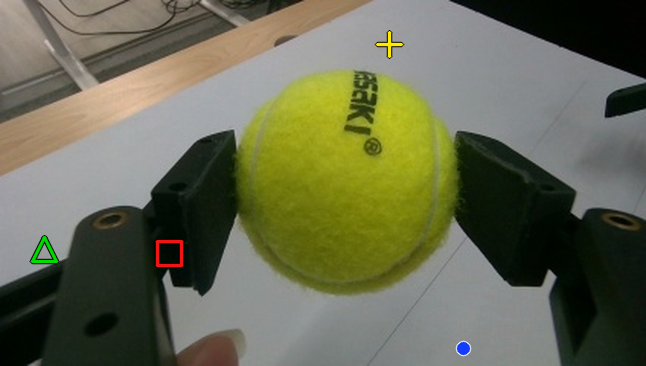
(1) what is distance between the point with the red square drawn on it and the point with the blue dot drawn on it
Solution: 19.9 centimeters
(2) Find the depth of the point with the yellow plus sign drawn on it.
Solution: 42.4 centimeters
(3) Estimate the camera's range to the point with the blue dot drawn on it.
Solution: 20.7 centimeters
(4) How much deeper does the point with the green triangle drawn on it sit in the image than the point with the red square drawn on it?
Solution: 15.0 centimeters
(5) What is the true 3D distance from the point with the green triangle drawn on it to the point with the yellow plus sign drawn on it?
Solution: 40.8 centimeters
